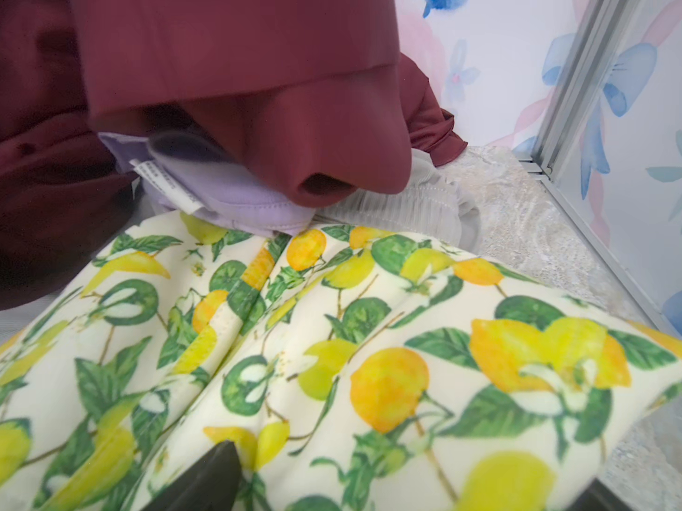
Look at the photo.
Q1. How far left/right must the TCP travel to sit in line with the lemon-print cloth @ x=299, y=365? I need it in cm.
A1. 2.5 to the left

Q2. The lemon-print cloth: how far in front of the fingers, along the direction the hand points? I need it in cm.
A2. 1.3

Q3. Up or down, and how much, to bring the fingers in line with the lemon-print cloth in the wrist camera picture? I need it in cm.
A3. 2.3 up

